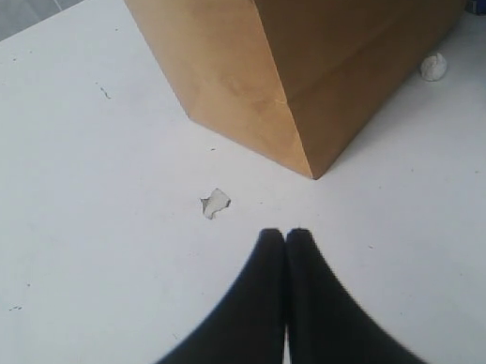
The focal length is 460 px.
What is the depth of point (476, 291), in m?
0.234
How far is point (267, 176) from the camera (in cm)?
33.0
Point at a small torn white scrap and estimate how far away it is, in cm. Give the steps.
Position in the image: (218, 202)
Endpoints: (202, 212), (226, 194)
Size in the image = √((226 - 202)² + (212 - 194)²) = 30 px
True size ≈ 2.0 cm
Depth = focal length · true size / size in the image = 460 · 2.0 / 30 = 30.7 cm
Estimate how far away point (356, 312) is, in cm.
7.8
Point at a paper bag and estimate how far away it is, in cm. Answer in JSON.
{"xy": [282, 37], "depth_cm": 23.8}
